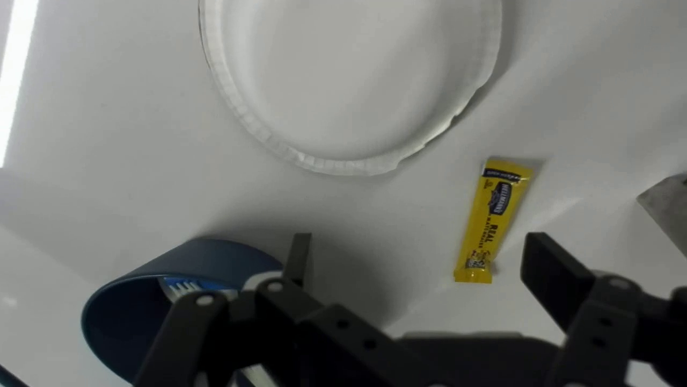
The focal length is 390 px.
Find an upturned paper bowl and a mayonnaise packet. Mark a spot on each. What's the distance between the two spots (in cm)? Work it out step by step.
Upturned paper bowl: at (349, 86), depth ≈ 18.3 cm
Mayonnaise packet: at (491, 226), depth ≈ 27.5 cm
Difference in the image plane ≈ 12.3 cm
Depth difference = 27.5 − 18.3 = 9.2 cm
Distance = √(difference in the image plane² + depth difference²) = √(12.3² + 9.2²) = 15.4 cm
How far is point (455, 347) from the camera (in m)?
0.092
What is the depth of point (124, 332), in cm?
31.9
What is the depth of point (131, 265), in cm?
34.0
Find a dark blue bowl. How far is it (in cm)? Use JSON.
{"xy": [223, 258], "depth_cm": 27.3}
